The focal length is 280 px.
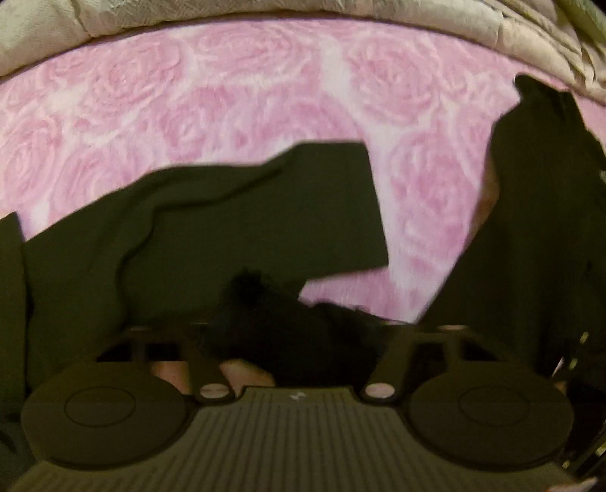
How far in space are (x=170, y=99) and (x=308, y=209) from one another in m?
0.18

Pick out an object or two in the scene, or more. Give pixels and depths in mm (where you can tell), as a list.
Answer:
- pink rose-patterned bedspread [189,94]: 232 mm
- beige blanket [454,22]
- black garment [265,227]: 206 mm

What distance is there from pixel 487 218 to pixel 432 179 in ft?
0.24

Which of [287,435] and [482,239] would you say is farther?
[482,239]

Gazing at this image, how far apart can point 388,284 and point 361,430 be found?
0.17 metres

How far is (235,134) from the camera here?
22.7 centimetres

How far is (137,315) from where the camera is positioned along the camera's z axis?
0.568 ft

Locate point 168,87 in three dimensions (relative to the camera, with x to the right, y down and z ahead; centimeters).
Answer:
(-13.1, -16.4, 23.1)

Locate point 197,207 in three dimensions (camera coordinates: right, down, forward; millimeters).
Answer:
(-75, -32, 201)

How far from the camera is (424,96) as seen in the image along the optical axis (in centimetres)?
27.5

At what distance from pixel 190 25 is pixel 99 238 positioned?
28.8 centimetres

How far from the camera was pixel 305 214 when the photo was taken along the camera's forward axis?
214mm

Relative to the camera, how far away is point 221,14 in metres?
0.26

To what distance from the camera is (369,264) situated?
0.695 ft

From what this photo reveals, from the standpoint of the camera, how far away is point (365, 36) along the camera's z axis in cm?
29.1

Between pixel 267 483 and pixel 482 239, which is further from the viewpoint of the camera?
pixel 482 239

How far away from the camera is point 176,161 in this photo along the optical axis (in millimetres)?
213

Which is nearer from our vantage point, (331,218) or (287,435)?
(287,435)
